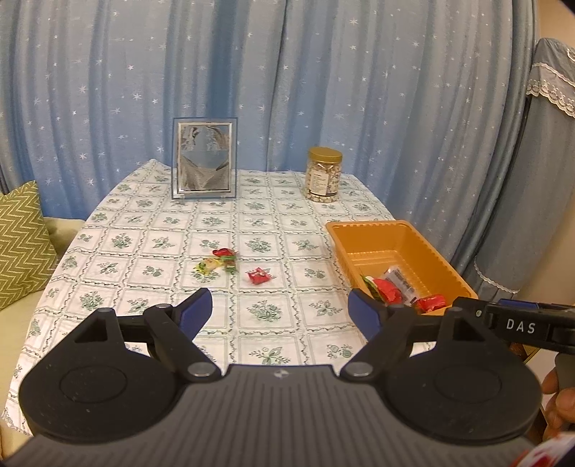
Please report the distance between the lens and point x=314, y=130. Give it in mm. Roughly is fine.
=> 955
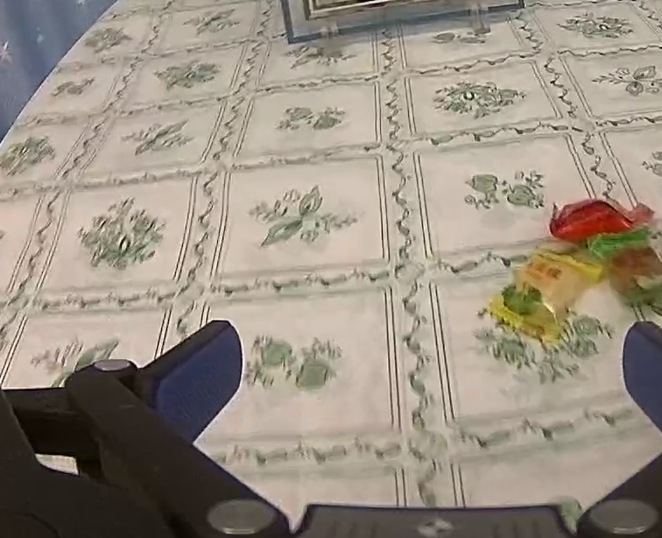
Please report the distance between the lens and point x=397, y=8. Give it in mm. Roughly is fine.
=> 431
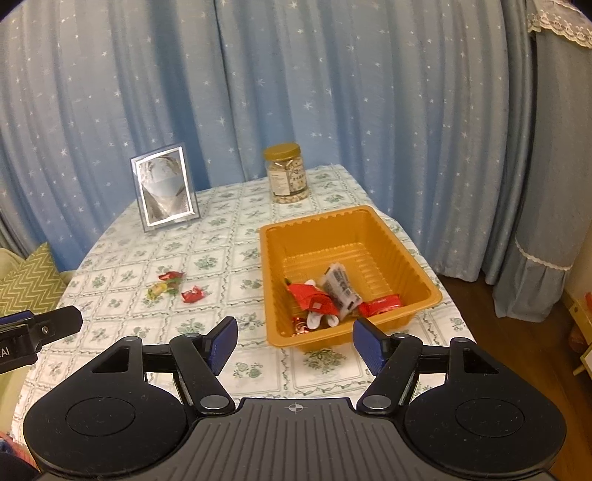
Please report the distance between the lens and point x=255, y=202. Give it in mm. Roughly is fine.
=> 749
